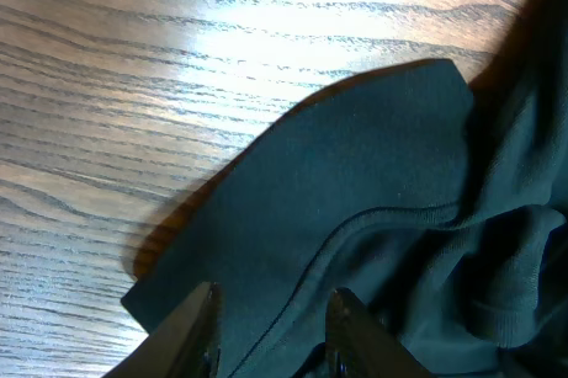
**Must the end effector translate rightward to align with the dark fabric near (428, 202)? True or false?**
true

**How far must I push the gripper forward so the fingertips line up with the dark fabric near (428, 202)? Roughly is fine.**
7 centimetres

